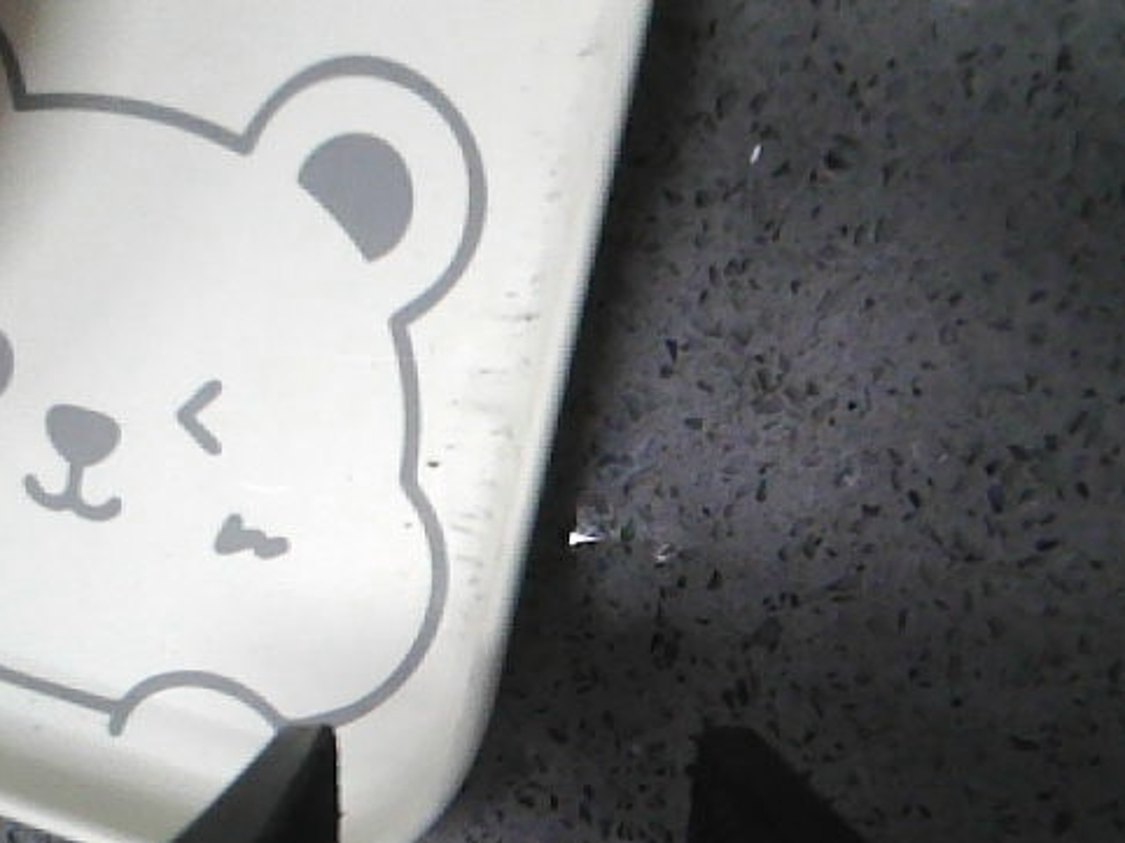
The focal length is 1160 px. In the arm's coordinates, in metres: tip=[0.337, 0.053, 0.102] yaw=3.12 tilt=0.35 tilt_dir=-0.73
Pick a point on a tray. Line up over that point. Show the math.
Tray: at (176, 332)
Spot straight below the gripper: (595, 707)
Error right in the picture ≈ -0.061 m
Error up in the picture ≈ 0.050 m
Picture right, in the arm's axes = (cos(yaw), sin(yaw)) = (cos(3.12), sin(3.12)) = (-1.000, 0.022)
Picture up, in the arm's axes = (-sin(yaw), cos(yaw)) = (-0.022, -1.000)
Move = error right × picture right + error up × picture up = -0.061 × (-1.000, 0.022) + 0.050 × (-0.022, -1.000) = (0.060, -0.051) m
Target = tip + move = (0.337, 0.053) + (0.060, -0.051) = (0.397, 0.002) m
Distance to move = √(0.060² + (-0.051)²) = 0.079 m
Already lined up (within 0.02 m)? 0.079 ≥ 0.02, so no
